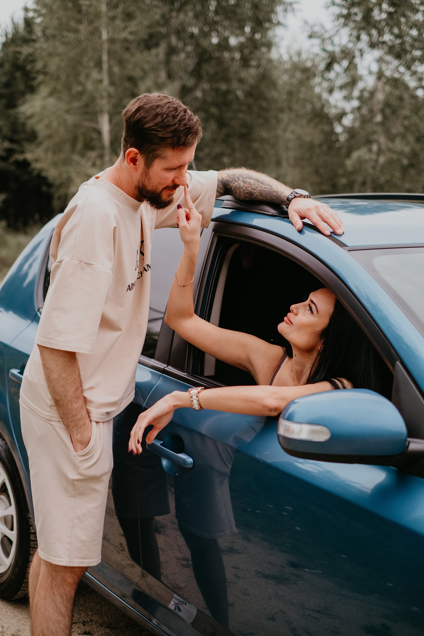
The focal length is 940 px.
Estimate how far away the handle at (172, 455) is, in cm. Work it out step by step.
Opposite edges: (146, 443), (192, 467)
Actual size ≈ 13.3 cm
Size in pixels = √((192 - 146)² + (467 - 443)²) = 52 px
Depth = focal length · actual size / size in pixels = 940 · 13.3 / 52 = 240.4 cm
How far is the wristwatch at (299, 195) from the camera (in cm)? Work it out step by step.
Opposite edges: (284, 204), (308, 192)
Actual size ≈ 6.8 cm
Size in pixels = √((308 - 284)² + (204 - 192)²) = 27 px
Depth = focal length · actual size / size in pixels = 940 · 6.8 / 27 = 236.7 cm
